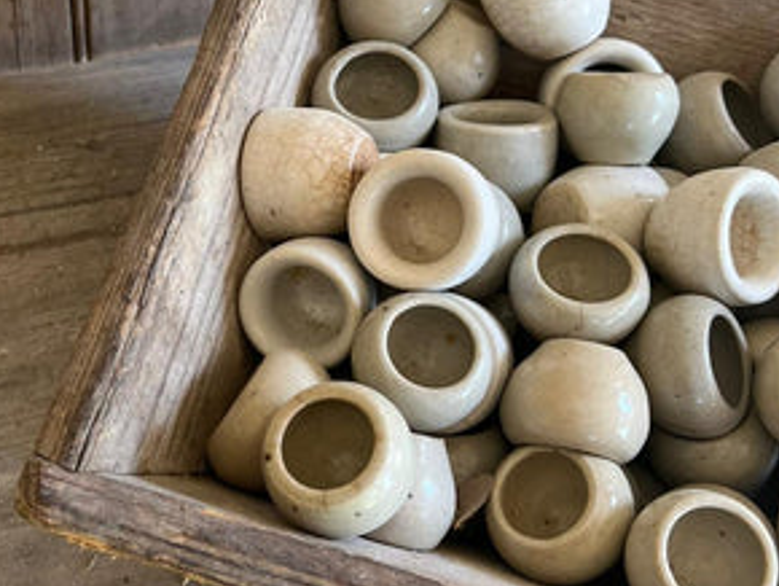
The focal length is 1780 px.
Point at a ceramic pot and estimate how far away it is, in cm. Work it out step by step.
Position in the image: (433, 224)
Endpoints: (353, 200), (514, 248)
Size in the image = √((514 − 353)² + (248 − 200)²) = 168 px
Physical size ≈ 5.1 cm
Distance from the camera = focal length × physical size ÷ size in the image = 1780 × 5.1 ÷ 168 = 54.0 cm
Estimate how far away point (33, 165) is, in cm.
63.7
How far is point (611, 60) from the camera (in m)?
0.59
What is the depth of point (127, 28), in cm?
65.9
